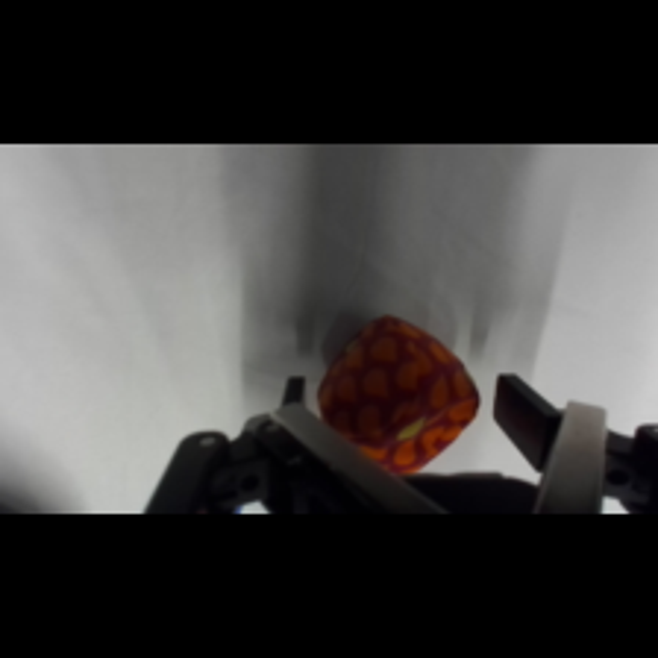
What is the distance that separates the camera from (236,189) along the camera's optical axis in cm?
15.8

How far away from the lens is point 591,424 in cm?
9.9

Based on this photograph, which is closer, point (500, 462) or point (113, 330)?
point (113, 330)

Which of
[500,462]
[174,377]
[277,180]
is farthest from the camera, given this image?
[500,462]

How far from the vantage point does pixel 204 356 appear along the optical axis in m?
0.177

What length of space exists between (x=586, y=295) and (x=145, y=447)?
0.790 feet

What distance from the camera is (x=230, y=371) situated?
0.588 feet

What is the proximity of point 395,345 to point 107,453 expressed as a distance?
6.34 inches

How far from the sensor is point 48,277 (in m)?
0.163

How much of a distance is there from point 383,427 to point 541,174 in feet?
0.452

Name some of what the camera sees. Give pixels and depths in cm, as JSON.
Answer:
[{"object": "red ball", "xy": [398, 395], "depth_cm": 13.5}]

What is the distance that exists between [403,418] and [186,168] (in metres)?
0.139

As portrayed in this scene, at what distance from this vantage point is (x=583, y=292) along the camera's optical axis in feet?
0.590

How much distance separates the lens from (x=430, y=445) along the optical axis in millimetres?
142

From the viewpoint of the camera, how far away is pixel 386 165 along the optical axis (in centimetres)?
15.9

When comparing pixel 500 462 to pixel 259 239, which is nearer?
pixel 259 239

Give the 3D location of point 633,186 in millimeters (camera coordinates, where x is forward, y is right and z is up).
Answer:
(168, 143, 70)

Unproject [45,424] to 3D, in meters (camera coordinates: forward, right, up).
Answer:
(0.181, -0.145, -0.046)
